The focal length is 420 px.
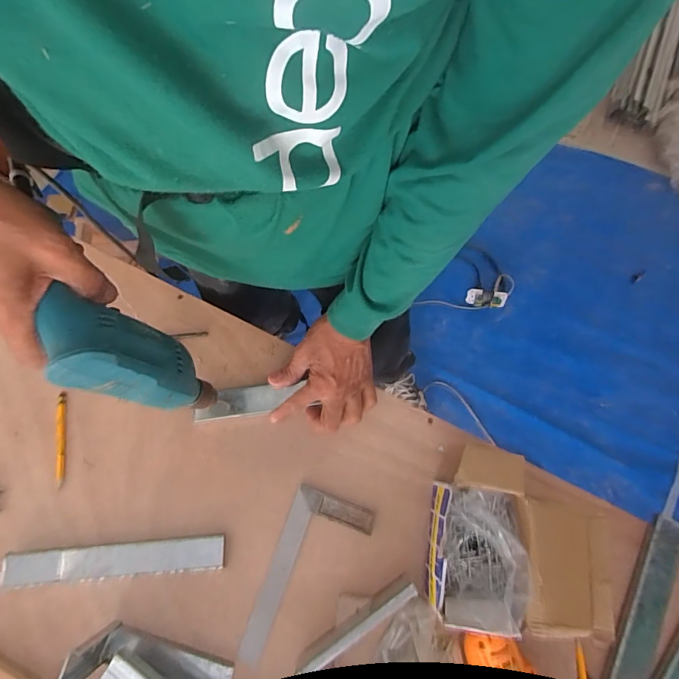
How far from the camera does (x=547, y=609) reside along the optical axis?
403 millimetres

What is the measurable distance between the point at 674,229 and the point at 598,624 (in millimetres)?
1329

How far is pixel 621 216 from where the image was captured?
122.2 centimetres

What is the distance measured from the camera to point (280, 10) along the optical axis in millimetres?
184

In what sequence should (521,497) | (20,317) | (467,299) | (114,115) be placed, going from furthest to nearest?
(467,299), (521,497), (20,317), (114,115)

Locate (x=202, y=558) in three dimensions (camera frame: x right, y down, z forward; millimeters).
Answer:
(-161, 258, 498)

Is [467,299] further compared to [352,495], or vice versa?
[467,299]

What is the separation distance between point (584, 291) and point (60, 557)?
4.511 feet

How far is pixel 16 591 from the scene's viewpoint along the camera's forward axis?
1.612 ft

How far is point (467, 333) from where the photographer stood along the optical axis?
128.5 centimetres

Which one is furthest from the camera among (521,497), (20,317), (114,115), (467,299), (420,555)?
(467,299)

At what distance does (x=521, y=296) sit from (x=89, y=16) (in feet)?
4.27

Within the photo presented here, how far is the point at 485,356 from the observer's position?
4.089 ft

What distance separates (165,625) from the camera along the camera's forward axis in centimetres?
48.8

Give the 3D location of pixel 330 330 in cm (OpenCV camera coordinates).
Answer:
(-1.0, -1.1, 49.1)

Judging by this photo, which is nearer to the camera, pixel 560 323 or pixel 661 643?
pixel 661 643

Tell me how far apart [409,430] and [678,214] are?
1.33 m

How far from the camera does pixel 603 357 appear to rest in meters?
1.24

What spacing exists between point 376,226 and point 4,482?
0.55 metres

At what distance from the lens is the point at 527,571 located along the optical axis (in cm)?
41.9

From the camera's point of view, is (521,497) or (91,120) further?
(521,497)

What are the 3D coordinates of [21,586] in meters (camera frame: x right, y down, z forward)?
(-0.367, 0.285, 0.487)
